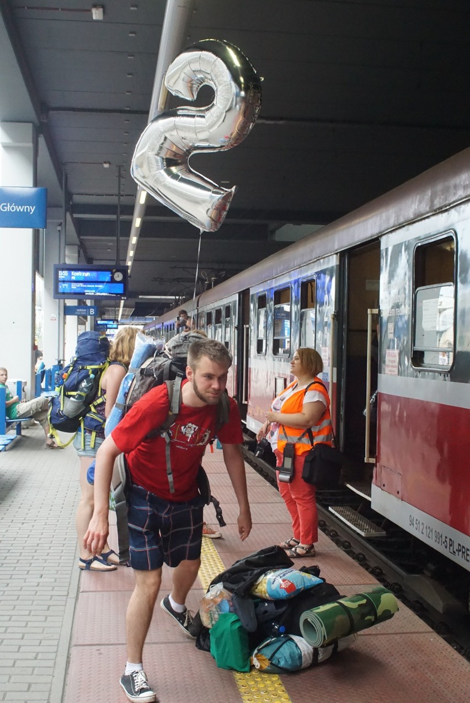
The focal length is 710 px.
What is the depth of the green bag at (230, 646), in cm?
376.0
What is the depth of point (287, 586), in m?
3.928
